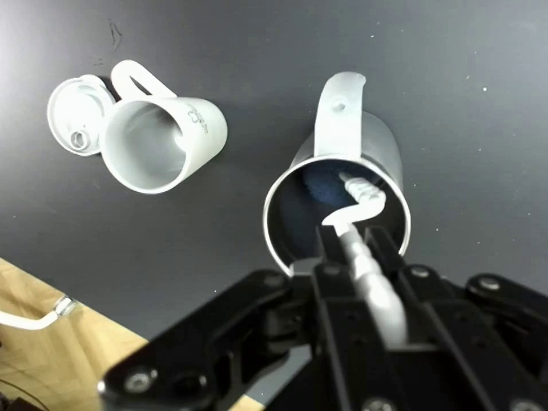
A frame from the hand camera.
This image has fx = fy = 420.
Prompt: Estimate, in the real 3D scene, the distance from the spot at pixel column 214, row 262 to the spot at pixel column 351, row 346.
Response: About 18 inches

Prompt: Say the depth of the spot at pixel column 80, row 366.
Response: About 66 inches

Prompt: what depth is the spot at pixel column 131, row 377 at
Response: About 3 inches

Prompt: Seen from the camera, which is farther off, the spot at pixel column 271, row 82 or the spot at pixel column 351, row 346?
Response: The spot at pixel column 271, row 82

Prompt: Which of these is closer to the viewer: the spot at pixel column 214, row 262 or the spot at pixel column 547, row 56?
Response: The spot at pixel column 547, row 56

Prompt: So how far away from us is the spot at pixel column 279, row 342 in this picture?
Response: About 5 inches

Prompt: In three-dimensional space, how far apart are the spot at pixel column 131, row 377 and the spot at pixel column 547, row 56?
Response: About 18 inches

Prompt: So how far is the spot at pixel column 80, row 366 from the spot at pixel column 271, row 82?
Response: About 64 inches

